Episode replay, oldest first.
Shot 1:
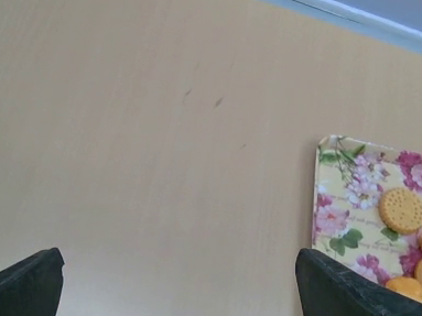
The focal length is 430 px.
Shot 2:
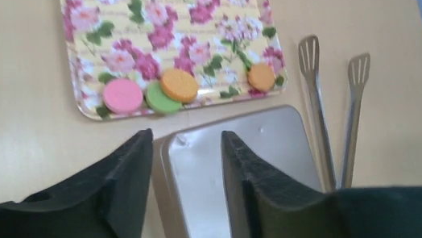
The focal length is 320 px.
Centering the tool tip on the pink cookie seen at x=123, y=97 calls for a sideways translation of 7.8cm to the left.
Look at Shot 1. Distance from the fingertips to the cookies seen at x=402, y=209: 35.2cm.
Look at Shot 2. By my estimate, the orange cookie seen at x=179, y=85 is 37.3cm from the camera.
